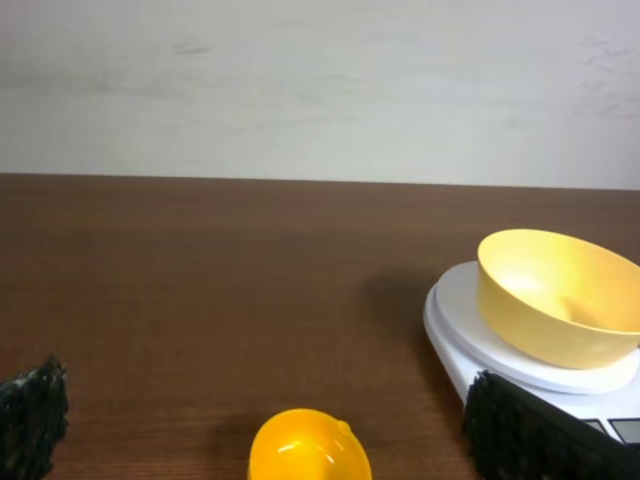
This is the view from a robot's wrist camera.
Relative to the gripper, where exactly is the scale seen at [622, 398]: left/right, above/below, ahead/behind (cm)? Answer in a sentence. Along the gripper's own axes, the scale seen at [622, 398] is offset from the fingertips by 23.2 cm right, 14.7 cm down and 14.0 cm forward.
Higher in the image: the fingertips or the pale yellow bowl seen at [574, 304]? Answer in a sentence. In the image, the pale yellow bowl seen at [574, 304] appears higher than the fingertips.
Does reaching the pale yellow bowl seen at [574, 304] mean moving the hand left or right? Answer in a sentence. To reach the pale yellow bowl seen at [574, 304], the hand has to go right.
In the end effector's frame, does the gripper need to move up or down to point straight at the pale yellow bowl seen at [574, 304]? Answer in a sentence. In the gripper frame, pointing straight at the pale yellow bowl seen at [574, 304] requires the gripper to move down.
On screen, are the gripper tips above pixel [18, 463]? Yes.
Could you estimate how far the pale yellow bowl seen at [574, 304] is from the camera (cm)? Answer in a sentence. The pale yellow bowl seen at [574, 304] sits 33.7 cm from the camera.
